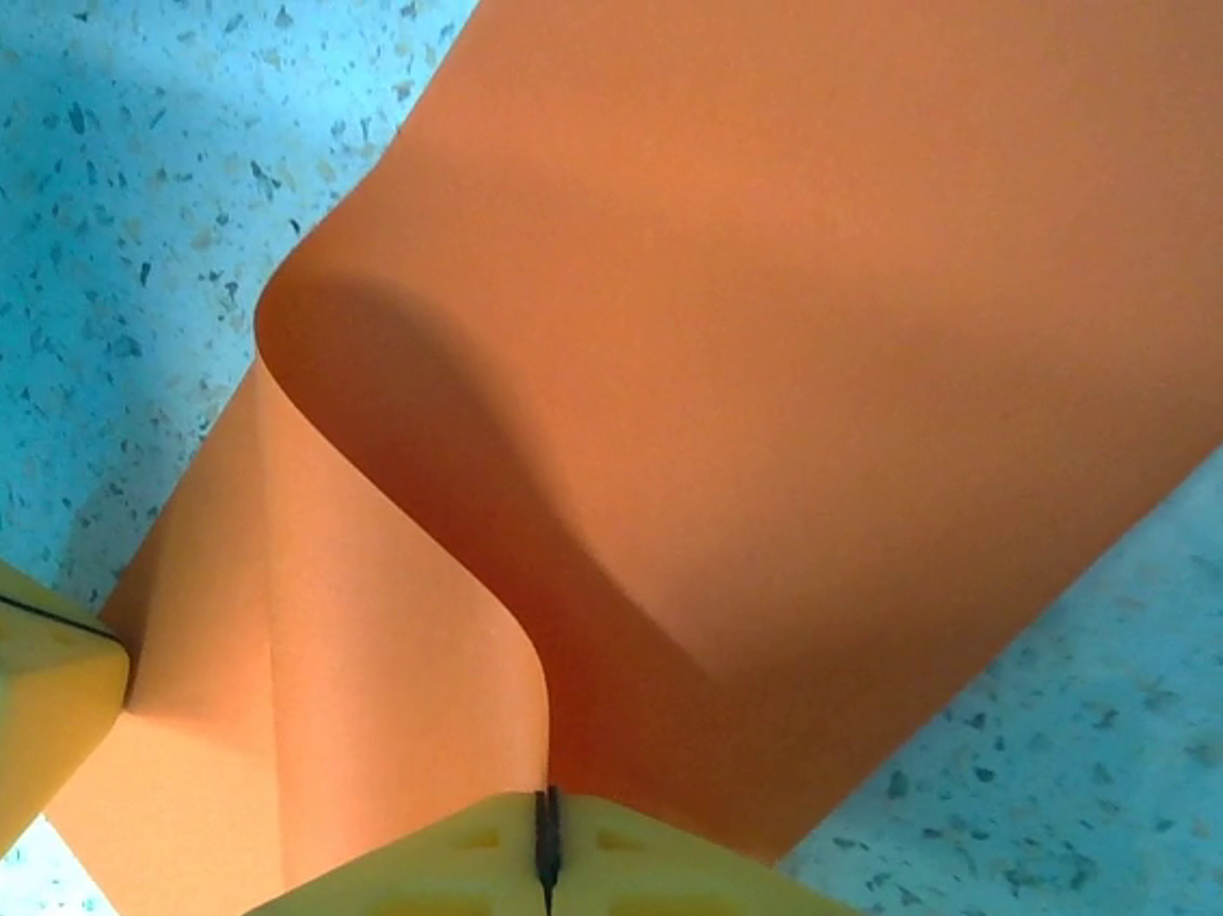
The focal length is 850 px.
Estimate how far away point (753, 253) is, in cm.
9.7
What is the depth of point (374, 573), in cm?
10.8
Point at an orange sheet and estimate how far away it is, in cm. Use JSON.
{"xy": [740, 351], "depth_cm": 9.8}
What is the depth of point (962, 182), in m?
0.089
